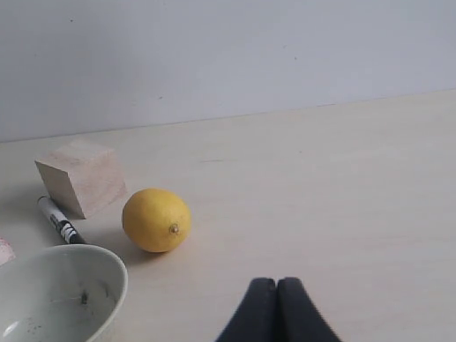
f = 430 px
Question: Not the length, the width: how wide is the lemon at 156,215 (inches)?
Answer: roughly 2.4 in

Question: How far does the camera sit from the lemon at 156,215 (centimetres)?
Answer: roughly 38.9 cm

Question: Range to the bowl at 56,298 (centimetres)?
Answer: roughly 36.1 cm

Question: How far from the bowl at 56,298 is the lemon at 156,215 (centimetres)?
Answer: roughly 10.3 cm

